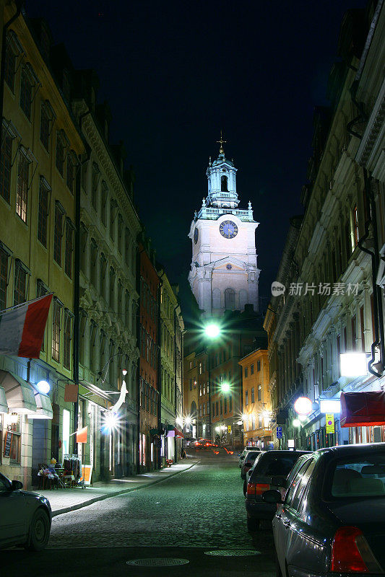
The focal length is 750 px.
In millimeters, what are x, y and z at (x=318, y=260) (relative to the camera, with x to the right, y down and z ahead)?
(6645, -1500, 39438)

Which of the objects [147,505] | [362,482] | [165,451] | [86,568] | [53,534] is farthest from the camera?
[165,451]

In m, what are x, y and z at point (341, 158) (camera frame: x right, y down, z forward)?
(5.70, -5.00, 28.75)

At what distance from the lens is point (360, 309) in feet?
93.1

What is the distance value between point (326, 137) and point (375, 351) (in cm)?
1331

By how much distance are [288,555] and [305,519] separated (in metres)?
0.42

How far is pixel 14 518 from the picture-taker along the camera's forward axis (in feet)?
35.0

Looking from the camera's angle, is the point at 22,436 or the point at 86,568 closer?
the point at 86,568

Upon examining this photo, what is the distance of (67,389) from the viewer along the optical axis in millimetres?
27812

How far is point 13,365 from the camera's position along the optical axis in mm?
21859

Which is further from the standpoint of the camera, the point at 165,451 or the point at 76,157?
the point at 165,451

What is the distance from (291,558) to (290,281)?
4898 centimetres

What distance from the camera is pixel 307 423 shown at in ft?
150

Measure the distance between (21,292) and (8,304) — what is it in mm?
1857

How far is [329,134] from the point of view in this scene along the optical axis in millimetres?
32688

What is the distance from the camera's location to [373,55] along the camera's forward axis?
22.7 metres

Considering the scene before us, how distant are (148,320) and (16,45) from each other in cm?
3380

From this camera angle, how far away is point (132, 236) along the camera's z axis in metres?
48.1

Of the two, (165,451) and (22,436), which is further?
(165,451)

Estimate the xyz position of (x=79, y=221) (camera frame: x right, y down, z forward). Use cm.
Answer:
(-482, -284, 3188)

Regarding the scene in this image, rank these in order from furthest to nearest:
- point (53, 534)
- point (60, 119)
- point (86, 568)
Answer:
point (60, 119) > point (53, 534) > point (86, 568)

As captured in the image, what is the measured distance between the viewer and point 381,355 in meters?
24.4

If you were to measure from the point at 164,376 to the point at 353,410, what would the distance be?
4468 centimetres
